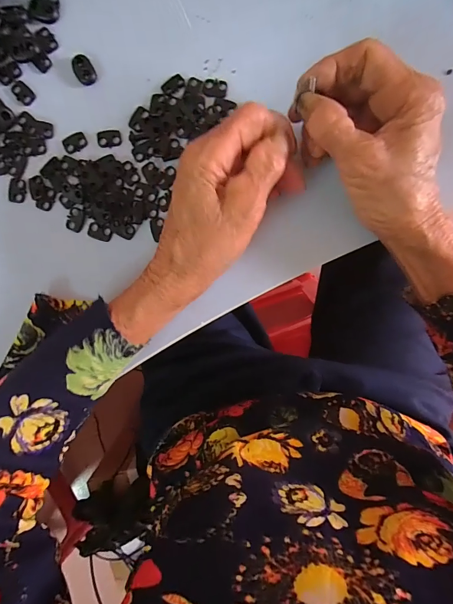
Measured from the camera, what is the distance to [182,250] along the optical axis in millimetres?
204

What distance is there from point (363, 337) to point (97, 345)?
35.6cm

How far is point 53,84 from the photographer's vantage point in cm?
26.4

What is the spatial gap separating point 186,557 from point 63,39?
1.216 ft

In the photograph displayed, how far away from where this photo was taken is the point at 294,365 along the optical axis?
412 millimetres

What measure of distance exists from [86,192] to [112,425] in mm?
904

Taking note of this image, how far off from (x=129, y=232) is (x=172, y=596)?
0.233 metres

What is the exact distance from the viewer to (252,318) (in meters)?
0.478

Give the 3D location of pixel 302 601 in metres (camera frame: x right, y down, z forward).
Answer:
(0.039, 0.154, 0.178)

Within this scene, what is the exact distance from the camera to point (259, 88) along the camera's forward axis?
26.4 cm

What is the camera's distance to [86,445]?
1.118 m

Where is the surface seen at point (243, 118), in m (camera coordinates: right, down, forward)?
(0.010, -0.106, 0.199)

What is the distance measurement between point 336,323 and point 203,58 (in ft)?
1.128

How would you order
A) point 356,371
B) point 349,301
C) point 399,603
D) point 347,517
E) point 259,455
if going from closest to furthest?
1. point 399,603
2. point 347,517
3. point 259,455
4. point 356,371
5. point 349,301

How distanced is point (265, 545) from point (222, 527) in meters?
0.029

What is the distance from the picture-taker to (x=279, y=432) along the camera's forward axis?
0.993 feet

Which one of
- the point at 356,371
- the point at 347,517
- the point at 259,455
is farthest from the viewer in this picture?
the point at 356,371

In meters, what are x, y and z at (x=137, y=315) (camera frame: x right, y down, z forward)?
(-0.056, 0.008, 0.217)

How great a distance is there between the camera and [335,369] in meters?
0.404

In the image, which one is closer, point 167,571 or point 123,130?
point 167,571

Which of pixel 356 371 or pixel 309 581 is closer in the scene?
pixel 309 581

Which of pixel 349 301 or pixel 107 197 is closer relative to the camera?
pixel 107 197

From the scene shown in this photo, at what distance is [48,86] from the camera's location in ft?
0.864
